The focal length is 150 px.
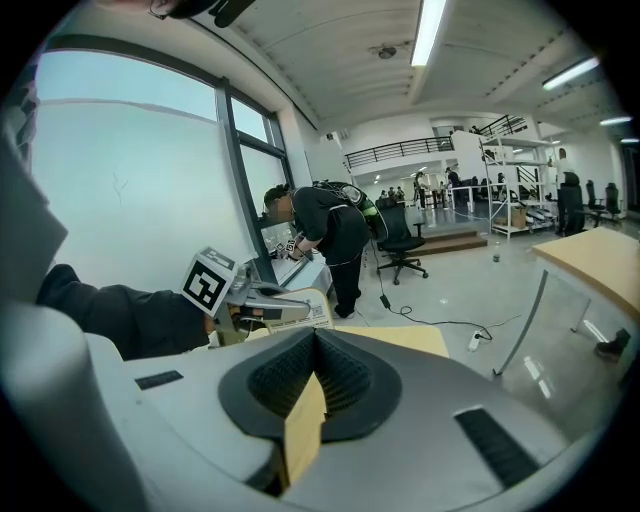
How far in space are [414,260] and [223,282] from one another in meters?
2.25

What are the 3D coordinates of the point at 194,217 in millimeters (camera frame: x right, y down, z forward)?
(-759, -238, 775)

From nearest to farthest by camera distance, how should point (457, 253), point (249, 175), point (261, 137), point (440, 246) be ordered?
point (249, 175) → point (261, 137) → point (457, 253) → point (440, 246)

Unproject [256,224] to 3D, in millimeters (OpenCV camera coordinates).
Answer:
(-491, -255, 1175)

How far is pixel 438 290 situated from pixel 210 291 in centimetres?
182.5

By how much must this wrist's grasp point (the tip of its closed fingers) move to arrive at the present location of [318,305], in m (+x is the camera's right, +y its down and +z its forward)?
(0.010, 0.032, 0.143)

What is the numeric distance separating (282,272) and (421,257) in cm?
203.9

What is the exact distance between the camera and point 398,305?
1309mm

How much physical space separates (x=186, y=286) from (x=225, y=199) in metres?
1.08

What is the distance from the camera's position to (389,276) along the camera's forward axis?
1.83m

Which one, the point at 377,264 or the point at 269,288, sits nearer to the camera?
the point at 269,288

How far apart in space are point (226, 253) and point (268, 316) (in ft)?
3.14

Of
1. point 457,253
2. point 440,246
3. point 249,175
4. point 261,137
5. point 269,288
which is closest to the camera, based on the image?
point 269,288

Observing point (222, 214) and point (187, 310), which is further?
point (222, 214)

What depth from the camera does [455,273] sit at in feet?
4.68

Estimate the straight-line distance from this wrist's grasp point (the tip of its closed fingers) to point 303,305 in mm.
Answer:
137

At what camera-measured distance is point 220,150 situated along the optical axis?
3.109ft

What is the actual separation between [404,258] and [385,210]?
0.75 meters

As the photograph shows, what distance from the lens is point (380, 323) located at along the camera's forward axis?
1.19m

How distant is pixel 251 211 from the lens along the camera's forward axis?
3.729ft

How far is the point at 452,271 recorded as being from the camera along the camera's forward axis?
1.48 metres

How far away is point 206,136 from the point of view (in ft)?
2.67

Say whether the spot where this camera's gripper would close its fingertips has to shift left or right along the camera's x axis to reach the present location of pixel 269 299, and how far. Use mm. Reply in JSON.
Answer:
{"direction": "left", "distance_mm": 69}

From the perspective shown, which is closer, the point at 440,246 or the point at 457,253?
the point at 457,253

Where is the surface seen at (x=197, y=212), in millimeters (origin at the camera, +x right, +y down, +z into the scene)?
(-757, -275, 796)

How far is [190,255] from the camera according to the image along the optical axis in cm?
73.7

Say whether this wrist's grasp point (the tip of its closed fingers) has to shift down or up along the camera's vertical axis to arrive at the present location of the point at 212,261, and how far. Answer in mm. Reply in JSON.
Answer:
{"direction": "up", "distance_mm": 45}
